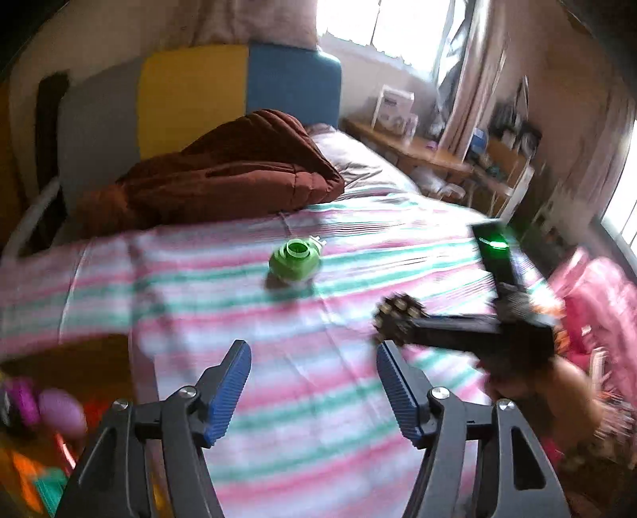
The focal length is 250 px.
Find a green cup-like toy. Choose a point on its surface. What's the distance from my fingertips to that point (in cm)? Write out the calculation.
Where the fingertips would meet: at (312, 342), depth ≈ 13.1 cm
Green cup-like toy: at (295, 261), depth ≈ 29.0 cm
Ahead = object depth − fingertip depth = 29.0 − 13.1 = 15.9 cm
Right of the fingertips ≈ -2.1 cm
Down from the fingertips ≈ -5.4 cm
Total distance = √(ahead² + right² + down²) = √(15.9² + (-2.1)² + (-5.4)²) = 16.9 cm
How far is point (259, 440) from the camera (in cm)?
17.7
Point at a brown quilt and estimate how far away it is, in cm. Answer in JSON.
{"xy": [257, 164], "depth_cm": 38.3}
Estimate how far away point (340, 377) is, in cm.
23.7
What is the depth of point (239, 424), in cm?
18.3
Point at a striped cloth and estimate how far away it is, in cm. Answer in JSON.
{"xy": [313, 443], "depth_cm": 18.4}
